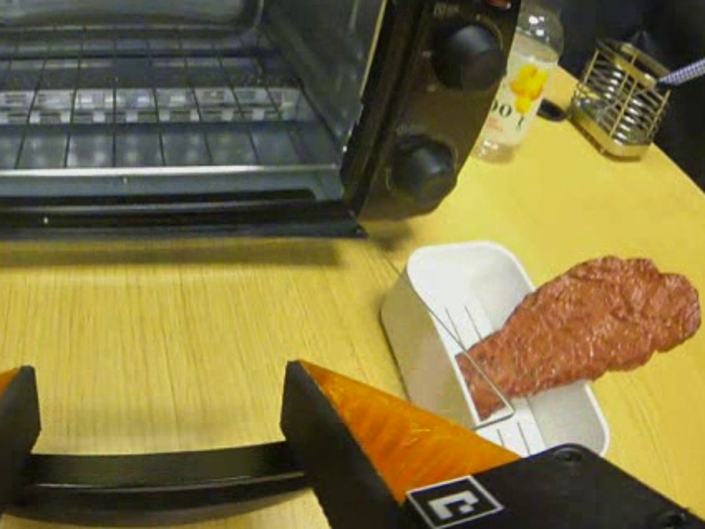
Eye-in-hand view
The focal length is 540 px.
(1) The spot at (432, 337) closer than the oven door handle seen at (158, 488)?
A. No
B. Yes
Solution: A.
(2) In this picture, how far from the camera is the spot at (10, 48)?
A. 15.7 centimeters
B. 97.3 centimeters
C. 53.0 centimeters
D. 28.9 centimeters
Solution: D.
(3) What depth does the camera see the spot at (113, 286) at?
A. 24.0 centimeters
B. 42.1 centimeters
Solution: A.
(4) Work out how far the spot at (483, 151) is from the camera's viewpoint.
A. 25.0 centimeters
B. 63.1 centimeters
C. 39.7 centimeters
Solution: C.
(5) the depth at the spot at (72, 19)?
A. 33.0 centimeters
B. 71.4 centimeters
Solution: A.
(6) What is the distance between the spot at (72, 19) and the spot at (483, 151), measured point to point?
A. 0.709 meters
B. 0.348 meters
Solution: B.
